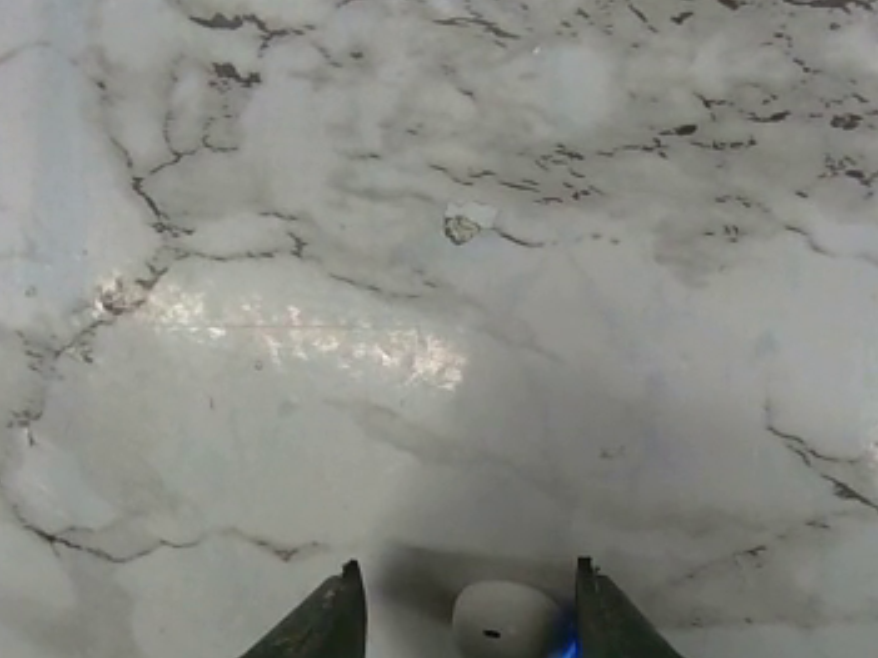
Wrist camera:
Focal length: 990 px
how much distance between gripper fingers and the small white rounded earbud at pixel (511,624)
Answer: 0.7 centimeters
